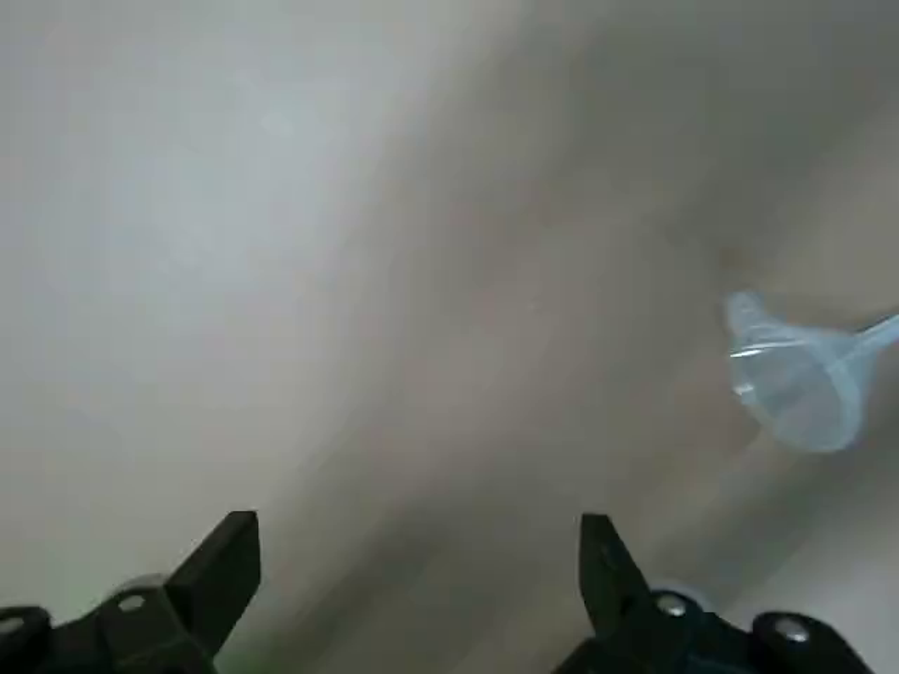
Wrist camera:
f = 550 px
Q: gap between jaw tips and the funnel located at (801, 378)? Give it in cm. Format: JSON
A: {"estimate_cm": 34.4}
